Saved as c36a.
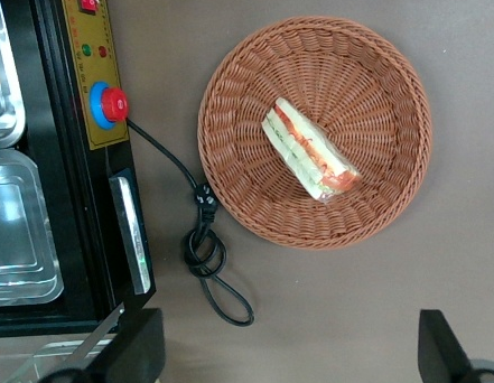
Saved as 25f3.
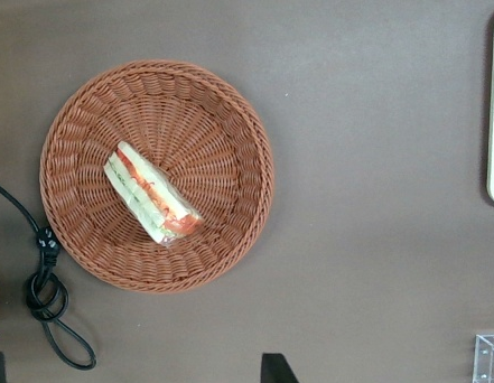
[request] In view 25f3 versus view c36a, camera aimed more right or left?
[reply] right
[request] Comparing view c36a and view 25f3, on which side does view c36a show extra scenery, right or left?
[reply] left
